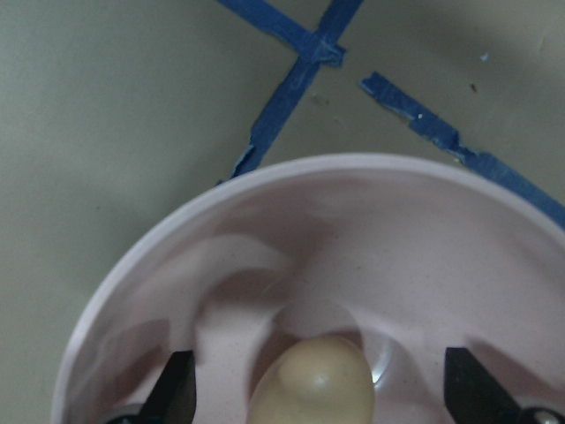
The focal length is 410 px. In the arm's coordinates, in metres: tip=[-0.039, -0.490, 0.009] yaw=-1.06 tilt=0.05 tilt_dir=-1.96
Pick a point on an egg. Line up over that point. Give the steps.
Egg: at (319, 383)
Going straight down, the gripper lands at: (316, 360)
Error right in the picture ≈ -0.001 m
Error up in the picture ≈ 0.000 m
Picture right, in the arm's axes = (cos(yaw), sin(yaw)) = (cos(-1.06), sin(-1.06)) = (0.489, -0.872)
Picture up, in the arm's axes = (-sin(yaw), cos(yaw)) = (0.872, 0.489)
Move = error right × picture right + error up × picture up = -0.001 × (0.489, -0.872) + 0.000 × (0.872, 0.489) = (0.000, 0.001) m
New position = tip + move = (-0.039, -0.490) + (0.000, 0.001) = (-0.039, -0.489) m
Distance to move = √(0.000² + 0.001²) = 0.001 m
Lined up before moving (within 0.02 m)? 0.001 < 0.02, so yes
